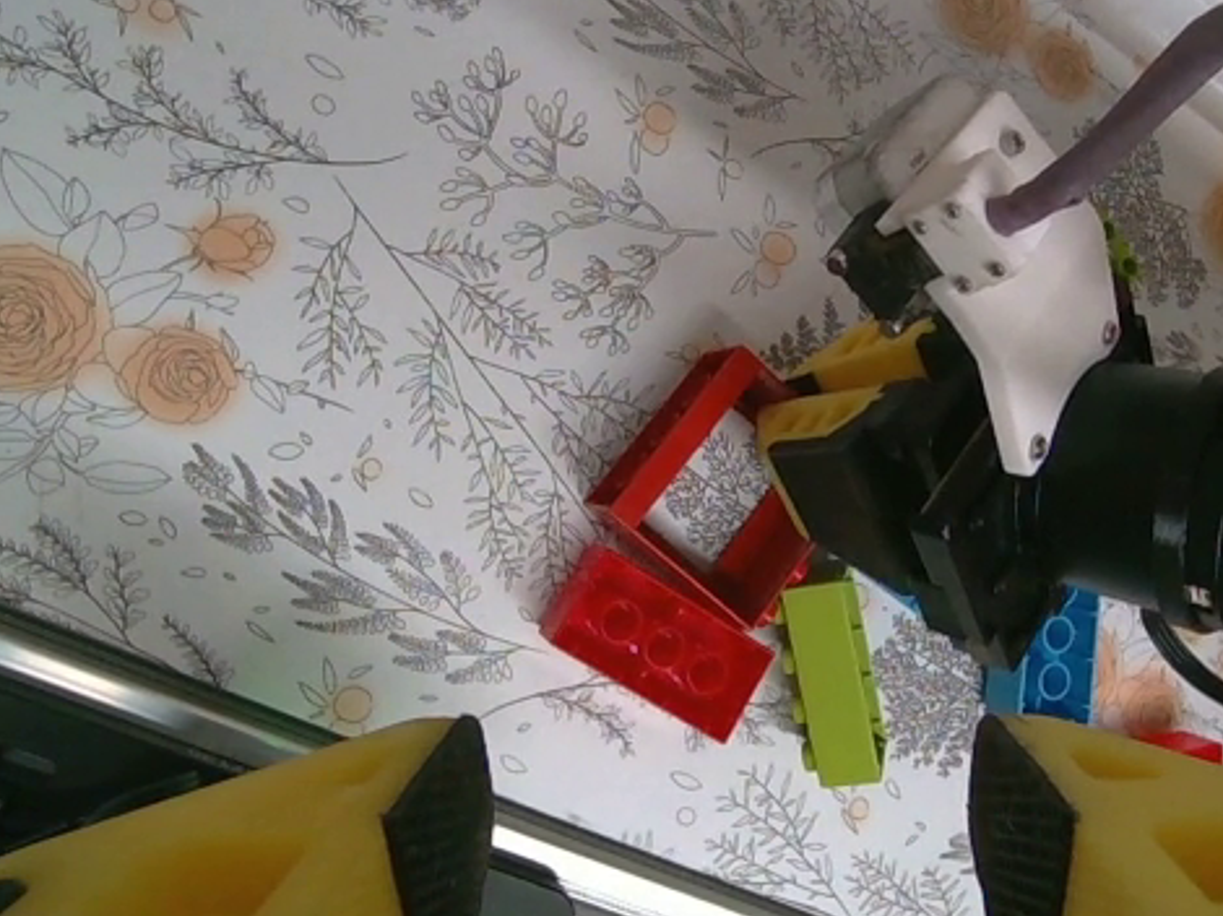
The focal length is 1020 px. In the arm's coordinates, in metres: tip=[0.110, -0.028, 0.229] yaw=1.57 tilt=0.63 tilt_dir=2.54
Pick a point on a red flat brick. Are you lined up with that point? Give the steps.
Red flat brick: at (657, 638)
Going straight down, the gripper lands at: (439, 548)
Gap right in the image ≈ 0.061 m
Gap up in the image ≈ -0.028 m
Image right, in the arm's axes = (cos(yaw), sin(yaw)) = (cos(1.57), sin(1.57)) = (0.001, 1.000)
Image up, in the arm's axes = (-sin(yaw), cos(yaw)) = (-1.000, 0.001)
Move = gap right * image right + gap up * image up = 0.061 * (0.001, 1.000) + (-0.028) * (-1.000, 0.001) = (0.028, 0.061) m
Target = tip + move = (0.110, -0.028) + (0.028, 0.061) = (0.138, 0.033) m
Distance to move = sqrt(0.028^2 + 0.061^2) = 0.067 m
Lined up (within 0.02 m)? 0.067 >= 0.02, so no
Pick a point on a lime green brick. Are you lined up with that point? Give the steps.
Lime green brick: at (833, 677)
Going straight down, the gripper lands at: (439, 548)
Gap right in the image ≈ 0.113 m
Gap up in the image ≈ -0.042 m
Image right, in the arm's axes = (cos(yaw), sin(yaw)) = (cos(1.57), sin(1.57)) = (0.001, 1.000)
Image up, in the arm's axes = (-sin(yaw), cos(yaw)) = (-1.000, 0.001)
Move = gap right * image right + gap up * image up = 0.113 * (0.001, 1.000) + (-0.042) * (-1.000, 0.001) = (0.042, 0.113) m
Target = tip + move = (0.110, -0.028) + (0.042, 0.113) = (0.152, 0.085) m
Distance to move = sqrt(0.042^2 + 0.113^2) = 0.121 m
Lined up (within 0.02 m)? 0.121 >= 0.02, so no
